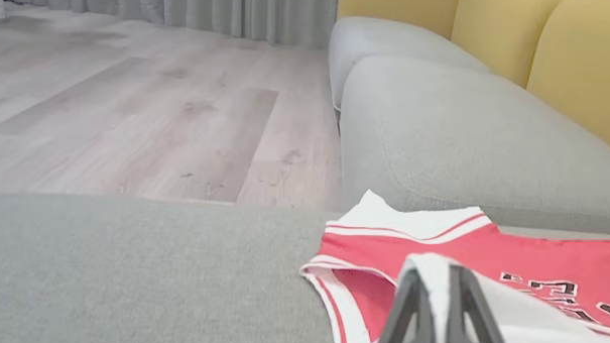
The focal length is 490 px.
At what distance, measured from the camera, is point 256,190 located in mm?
1425

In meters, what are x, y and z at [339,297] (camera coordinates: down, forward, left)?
(0.087, 0.341, -0.023)

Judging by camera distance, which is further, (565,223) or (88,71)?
(88,71)

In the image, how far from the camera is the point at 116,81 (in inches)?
90.63

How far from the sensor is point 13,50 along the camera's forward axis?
256.0cm

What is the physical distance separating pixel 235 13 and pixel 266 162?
2.376 metres

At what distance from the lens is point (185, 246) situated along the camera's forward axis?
1.349ft

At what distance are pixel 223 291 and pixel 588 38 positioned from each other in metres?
1.293

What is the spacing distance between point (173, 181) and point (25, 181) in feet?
1.053

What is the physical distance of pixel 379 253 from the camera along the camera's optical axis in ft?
1.256

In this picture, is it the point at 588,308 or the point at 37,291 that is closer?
the point at 588,308

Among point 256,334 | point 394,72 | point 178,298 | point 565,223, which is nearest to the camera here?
point 256,334

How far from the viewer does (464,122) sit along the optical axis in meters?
0.893

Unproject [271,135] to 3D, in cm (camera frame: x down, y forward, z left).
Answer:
(-12.1, 185.7, 10.7)

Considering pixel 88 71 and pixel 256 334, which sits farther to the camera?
pixel 88 71

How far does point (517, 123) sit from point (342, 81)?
94.9cm

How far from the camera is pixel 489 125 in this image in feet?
2.939

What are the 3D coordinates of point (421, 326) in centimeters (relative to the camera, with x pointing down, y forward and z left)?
(2.6, 7.9, -1.9)

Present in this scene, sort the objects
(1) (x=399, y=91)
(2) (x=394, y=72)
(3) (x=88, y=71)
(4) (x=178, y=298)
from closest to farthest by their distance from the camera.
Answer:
(4) (x=178, y=298) → (1) (x=399, y=91) → (2) (x=394, y=72) → (3) (x=88, y=71)

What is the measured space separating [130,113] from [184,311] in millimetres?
1700

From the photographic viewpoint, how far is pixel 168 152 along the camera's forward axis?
1613 mm

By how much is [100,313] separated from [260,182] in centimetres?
115.1

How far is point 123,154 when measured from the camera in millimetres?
1576
